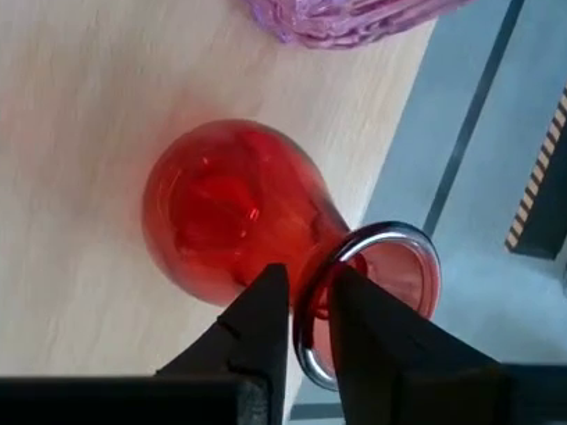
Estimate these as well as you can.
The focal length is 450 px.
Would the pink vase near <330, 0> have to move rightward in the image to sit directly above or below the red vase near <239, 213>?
No
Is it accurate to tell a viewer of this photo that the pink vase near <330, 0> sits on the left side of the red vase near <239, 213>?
No
